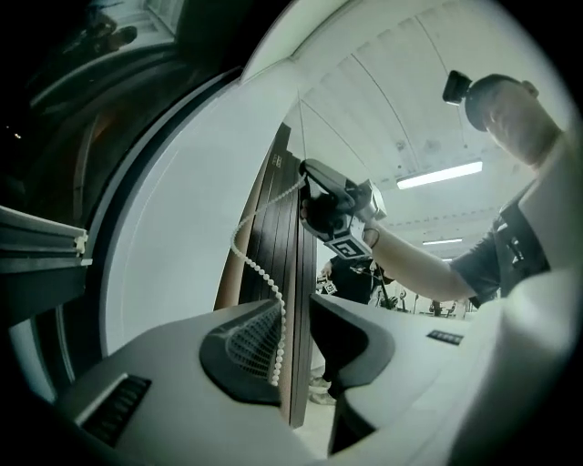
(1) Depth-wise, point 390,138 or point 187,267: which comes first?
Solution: Point 187,267
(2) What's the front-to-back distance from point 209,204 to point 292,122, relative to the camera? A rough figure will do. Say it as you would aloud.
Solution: One hundred eighteen centimetres
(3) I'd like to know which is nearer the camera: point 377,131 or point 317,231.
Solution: Point 317,231
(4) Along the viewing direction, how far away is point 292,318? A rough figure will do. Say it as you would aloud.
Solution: Fifty-four centimetres
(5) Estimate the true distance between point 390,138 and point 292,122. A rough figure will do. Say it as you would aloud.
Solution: One hundred twenty-four centimetres
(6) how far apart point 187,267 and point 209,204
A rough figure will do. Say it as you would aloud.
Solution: Fifteen centimetres
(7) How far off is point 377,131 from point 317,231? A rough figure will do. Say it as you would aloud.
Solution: One hundred eighty-six centimetres
